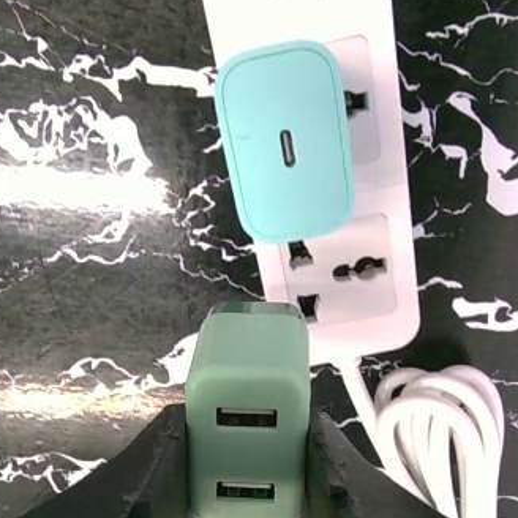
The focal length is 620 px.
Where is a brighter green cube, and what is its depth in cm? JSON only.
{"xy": [247, 431], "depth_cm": 12.9}
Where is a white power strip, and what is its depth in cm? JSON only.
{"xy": [376, 288], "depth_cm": 19.8}
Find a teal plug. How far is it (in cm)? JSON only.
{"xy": [286, 141], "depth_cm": 13.6}
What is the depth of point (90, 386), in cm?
24.5
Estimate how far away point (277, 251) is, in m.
0.191
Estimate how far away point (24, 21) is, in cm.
18.5
